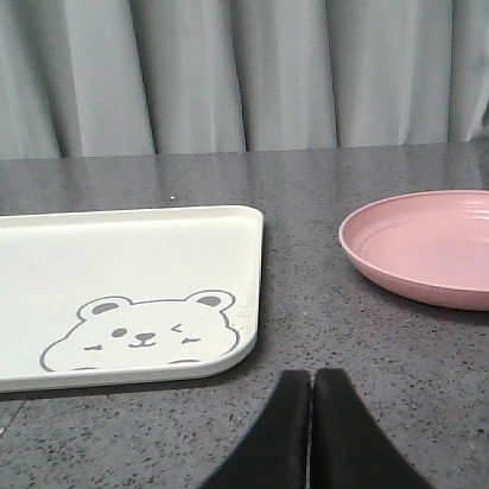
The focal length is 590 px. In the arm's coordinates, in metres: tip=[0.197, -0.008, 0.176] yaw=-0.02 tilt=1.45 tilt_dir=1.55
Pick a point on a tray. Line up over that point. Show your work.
Tray: at (89, 286)
Where the gripper would land: below the picture
Error right in the picture ≈ -0.164 m
Error up in the picture ≈ 0.283 m
Picture right, in the arm's axes = (cos(yaw), sin(yaw)) = (cos(-0.02), sin(-0.02)) = (1.000, -0.020)
Picture up, in the arm's axes = (-sin(yaw), cos(yaw)) = (0.020, 1.000)
Move = error right × picture right + error up × picture up = -0.164 × (1.000, -0.020) + 0.283 × (0.020, 1.000) = (-0.158, 0.286) m
New position = tip + move = (0.197, -0.008) + (-0.158, 0.286) = (0.039, 0.278) m
Distance to move = √((-0.158)² + 0.286²) = 0.327 m
Lined up before the move (within 0.02 m)? 0.327 ≥ 0.02, so no
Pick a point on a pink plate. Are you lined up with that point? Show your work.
Pink plate: at (480, 248)
Where the gripper would land: below the picture
Error right in the picture ≈ 0.131 m
Error up in the picture ≈ 0.321 m
Picture right, in the arm's axes = (cos(yaw), sin(yaw)) = (cos(-0.02), sin(-0.02)) = (1.000, -0.020)
Picture up, in the arm's axes = (-sin(yaw), cos(yaw)) = (0.020, 1.000)
Move = error right × picture right + error up × picture up = 0.131 × (1.000, -0.020) + 0.321 × (0.020, 1.000) = (0.137, 0.318) m
New position = tip + move = (0.197, -0.008) + (0.137, 0.318) = (0.334, 0.310) m
Distance to move = √(0.137² + 0.318²) = 0.346 m
Lined up (within 0.02 m)? 0.346 ≥ 0.02, so no
